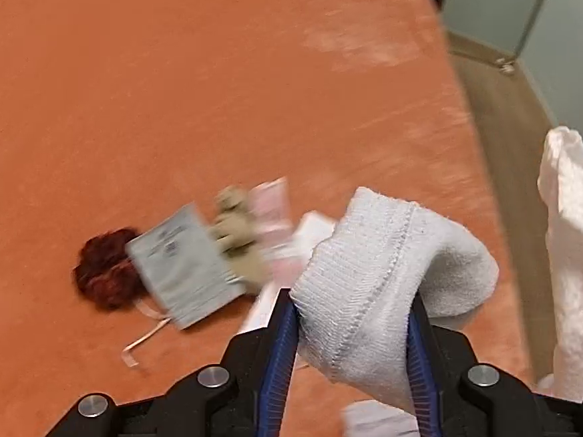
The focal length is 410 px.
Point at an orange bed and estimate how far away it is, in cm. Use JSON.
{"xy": [77, 78], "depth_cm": 51.3}
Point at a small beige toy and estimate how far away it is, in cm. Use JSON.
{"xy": [234, 239], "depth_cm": 37.1}
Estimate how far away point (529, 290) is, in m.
1.095
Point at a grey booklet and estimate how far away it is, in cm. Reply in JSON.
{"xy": [182, 264], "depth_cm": 34.3}
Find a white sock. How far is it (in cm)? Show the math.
Location: (384, 272)
Edge pixels: (329, 378), (442, 216)
Span in pixels = √((442 − 329)² + (378 − 216)²) = 198 px
True span ≈ 6.0 cm
Depth = focal length × true span ÷ span in pixels = 410 × 6.0 ÷ 198 = 12.4 cm
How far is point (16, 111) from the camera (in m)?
0.442
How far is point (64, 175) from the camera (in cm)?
40.3
